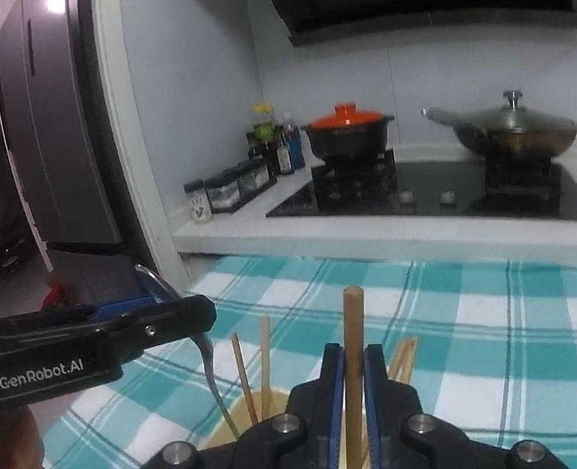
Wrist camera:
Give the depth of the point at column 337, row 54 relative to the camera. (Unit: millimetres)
1045

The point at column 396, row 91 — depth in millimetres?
1014

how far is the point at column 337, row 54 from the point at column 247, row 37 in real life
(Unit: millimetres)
335

